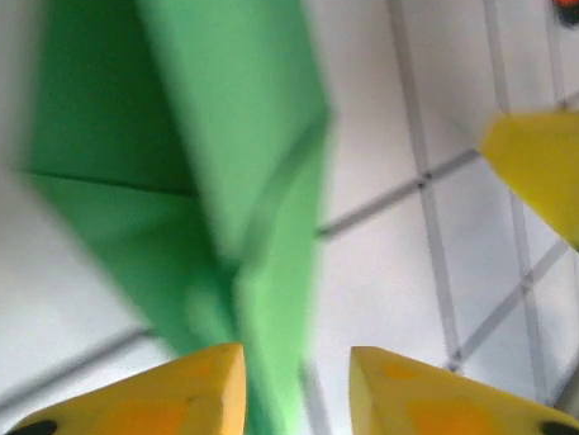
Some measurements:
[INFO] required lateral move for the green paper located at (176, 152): Left.
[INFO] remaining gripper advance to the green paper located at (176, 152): 0.068 m.
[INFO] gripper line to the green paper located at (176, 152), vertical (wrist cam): Up by 0.015 m.
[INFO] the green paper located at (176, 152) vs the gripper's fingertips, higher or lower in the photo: Higher.
